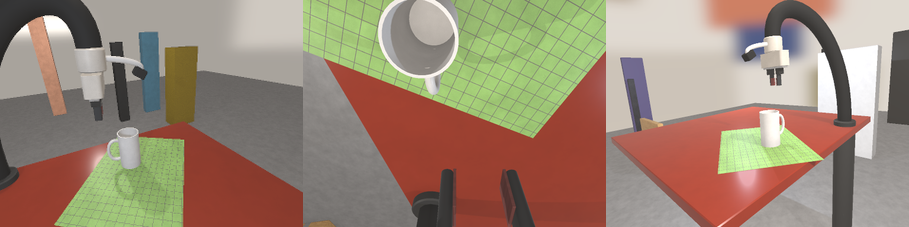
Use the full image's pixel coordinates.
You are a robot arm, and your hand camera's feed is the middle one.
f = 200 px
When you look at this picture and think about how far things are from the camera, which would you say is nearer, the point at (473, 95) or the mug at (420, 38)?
I'd say the mug at (420, 38).
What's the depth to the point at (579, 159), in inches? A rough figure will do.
Estimated at 15in.
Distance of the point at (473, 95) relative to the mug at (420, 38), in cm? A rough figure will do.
About 12cm apart.
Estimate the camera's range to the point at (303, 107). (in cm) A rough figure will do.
The point at (303, 107) sits about 115cm away.
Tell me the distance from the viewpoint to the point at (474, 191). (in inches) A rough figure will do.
Approximately 18in.
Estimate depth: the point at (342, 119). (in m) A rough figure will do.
It's about 1.19m away.
